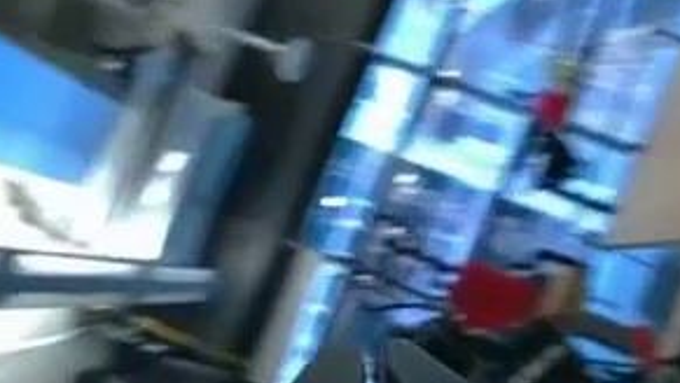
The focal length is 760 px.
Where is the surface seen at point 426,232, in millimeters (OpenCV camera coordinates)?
(439, 212, 3922)

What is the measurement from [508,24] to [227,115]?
5.070ft

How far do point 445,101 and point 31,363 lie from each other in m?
2.382

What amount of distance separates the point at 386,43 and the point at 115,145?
149.3 centimetres

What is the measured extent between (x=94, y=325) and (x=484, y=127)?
2251 mm

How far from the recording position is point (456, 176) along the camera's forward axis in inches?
154.29

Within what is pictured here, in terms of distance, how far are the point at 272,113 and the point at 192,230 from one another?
772 mm

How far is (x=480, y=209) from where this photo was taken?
3881 mm

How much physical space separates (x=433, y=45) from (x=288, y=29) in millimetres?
790

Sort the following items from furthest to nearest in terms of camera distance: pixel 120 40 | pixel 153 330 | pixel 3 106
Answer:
pixel 153 330 → pixel 120 40 → pixel 3 106

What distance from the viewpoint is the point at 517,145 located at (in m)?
3.867

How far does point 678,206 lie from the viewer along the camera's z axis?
50.9 cm

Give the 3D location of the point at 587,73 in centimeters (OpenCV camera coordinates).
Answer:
(121.5, -57.6, 383.1)

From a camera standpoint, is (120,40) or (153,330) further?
(153,330)

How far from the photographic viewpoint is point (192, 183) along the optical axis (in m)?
4.202

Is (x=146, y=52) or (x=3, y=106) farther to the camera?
(x=146, y=52)

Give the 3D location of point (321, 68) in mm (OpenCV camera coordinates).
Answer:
(-102, -649, 4126)

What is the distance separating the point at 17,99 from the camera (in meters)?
3.057

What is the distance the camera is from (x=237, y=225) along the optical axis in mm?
4146

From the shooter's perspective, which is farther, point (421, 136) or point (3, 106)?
point (421, 136)

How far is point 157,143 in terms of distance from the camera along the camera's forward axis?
3.832 meters

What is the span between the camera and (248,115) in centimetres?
417.8

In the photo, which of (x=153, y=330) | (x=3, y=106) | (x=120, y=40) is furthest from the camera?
(x=153, y=330)
